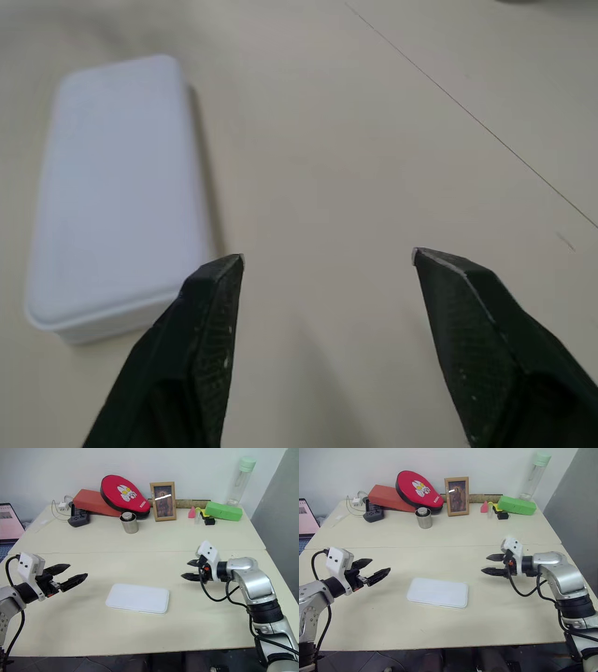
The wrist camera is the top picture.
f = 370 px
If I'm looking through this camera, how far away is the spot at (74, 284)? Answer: 17.1 centimetres.
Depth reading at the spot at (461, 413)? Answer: 7.5 centimetres.
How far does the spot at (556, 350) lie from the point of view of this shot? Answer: 6.0 centimetres.
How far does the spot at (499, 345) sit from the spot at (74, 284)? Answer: 17.6 centimetres.
